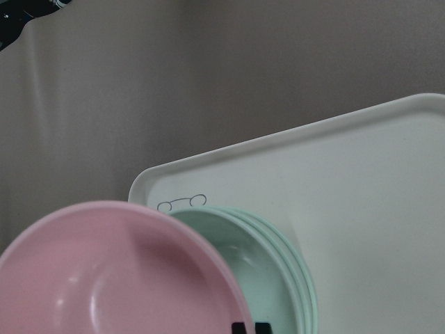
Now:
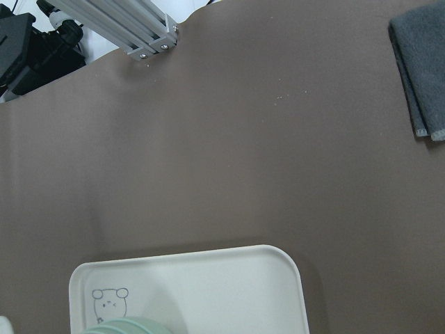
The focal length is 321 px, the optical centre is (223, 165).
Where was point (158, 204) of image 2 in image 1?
[242, 83]
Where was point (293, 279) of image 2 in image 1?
out of view
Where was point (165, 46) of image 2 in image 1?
out of view
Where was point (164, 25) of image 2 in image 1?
out of view
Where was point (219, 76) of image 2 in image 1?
out of view
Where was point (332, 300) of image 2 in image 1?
out of view
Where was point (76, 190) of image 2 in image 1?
[133, 91]
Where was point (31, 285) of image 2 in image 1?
hidden
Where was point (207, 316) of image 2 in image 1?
[324, 211]
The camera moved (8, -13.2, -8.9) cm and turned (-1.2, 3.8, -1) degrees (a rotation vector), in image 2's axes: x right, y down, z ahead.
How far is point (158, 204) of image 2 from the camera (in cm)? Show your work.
In image 1: (242, 83)
Lens distortion: small
Without the rotation = (242, 83) rotated by (1.2, -3.8, 1) degrees = (222, 76)
Shift in y = 76 - 204 = -128 px
Pixels from centre = 76 - 165 = -89 px
Depth = (focal length * move down - pixels from centre * move ahead) / shift = (321 * (-13.2) - (-89) * (-8.9)) / (-128) = (-4237.2 - 792.1) / (-128) = -5029.3 / (-128) = 39.3 cm
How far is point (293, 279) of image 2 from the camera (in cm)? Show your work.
In image 1: out of view, so can't triangulate
Depth ~ 31.6 cm
